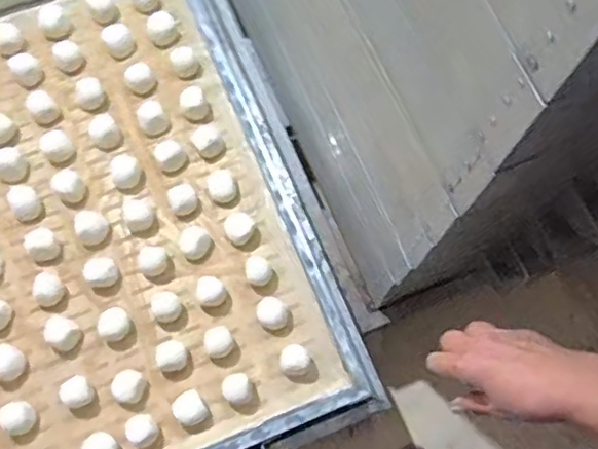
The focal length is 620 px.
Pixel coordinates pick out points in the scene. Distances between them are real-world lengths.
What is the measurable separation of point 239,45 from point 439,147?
66.2 centimetres

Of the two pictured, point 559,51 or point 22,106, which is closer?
point 559,51

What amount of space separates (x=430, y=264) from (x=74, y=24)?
0.74 meters

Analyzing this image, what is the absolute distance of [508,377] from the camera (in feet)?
1.47

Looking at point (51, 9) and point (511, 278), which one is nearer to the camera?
point (511, 278)

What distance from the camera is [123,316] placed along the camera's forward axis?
3.051ft

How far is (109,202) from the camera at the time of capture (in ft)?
3.30

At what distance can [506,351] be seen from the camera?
46.3 centimetres

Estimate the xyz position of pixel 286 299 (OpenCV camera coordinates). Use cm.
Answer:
(-2.1, 12.2, 99.5)

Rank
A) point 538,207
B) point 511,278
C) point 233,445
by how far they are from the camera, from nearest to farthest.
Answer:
point 538,207 < point 233,445 < point 511,278

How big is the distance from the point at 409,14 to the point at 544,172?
0.30 metres

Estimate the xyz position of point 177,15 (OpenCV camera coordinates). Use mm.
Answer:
(-218, -373, 1128)

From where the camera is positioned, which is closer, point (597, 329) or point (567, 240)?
point (567, 240)

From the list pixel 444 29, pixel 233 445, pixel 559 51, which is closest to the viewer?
pixel 559 51

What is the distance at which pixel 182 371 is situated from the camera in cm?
92.0

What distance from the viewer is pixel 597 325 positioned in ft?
3.07

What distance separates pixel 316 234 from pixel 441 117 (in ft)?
1.68

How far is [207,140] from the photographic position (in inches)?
40.69

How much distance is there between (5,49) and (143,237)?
421 millimetres

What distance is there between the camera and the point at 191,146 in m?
1.04

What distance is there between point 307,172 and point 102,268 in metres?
0.37

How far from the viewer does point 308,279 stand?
3.180 ft

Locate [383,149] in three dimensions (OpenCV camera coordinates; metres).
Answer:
(0.096, -0.085, 0.706)
